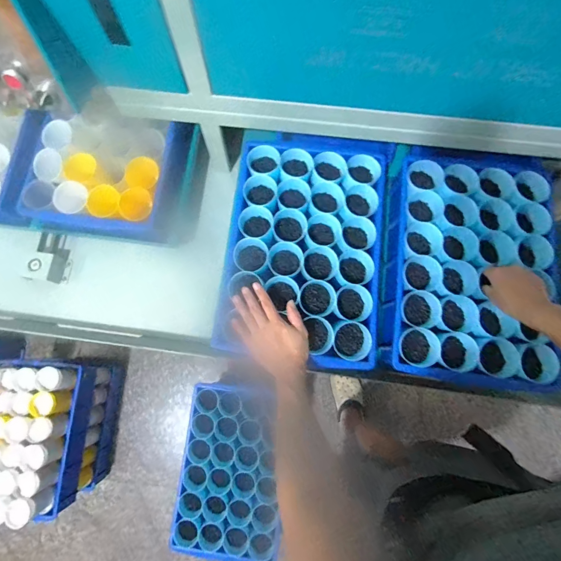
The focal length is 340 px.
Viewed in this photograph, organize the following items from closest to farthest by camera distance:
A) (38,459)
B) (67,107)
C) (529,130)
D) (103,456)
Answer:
(67,107) < (529,130) < (38,459) < (103,456)

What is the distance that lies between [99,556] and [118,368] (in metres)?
0.599

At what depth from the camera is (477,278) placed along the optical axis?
24.72 inches

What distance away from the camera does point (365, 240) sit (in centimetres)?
66.2

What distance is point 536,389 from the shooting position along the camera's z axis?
60.8 cm

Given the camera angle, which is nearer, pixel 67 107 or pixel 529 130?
pixel 67 107

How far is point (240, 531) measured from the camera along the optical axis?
2.918ft

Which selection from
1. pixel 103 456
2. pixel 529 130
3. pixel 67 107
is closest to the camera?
pixel 67 107

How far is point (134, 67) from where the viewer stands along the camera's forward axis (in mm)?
519

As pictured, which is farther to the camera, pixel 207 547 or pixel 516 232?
pixel 207 547

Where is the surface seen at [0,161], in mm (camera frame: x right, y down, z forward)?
(-554, -236, 636)

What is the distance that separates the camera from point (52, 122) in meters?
0.639

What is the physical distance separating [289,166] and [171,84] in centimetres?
25.9

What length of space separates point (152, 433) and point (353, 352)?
2.953 ft

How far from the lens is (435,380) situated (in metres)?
0.628

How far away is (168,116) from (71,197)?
0.776 feet

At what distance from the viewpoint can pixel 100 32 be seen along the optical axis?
18.23 inches

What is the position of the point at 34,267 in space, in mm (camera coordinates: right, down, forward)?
(-521, -29, 691)

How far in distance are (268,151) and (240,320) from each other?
1.082 ft

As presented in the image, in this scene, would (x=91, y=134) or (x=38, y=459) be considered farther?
(x=38, y=459)

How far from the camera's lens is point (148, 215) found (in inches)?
24.86

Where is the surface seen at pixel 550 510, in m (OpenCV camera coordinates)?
(0.211, 0.180, 0.289)

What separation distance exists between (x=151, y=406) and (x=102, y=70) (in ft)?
3.467
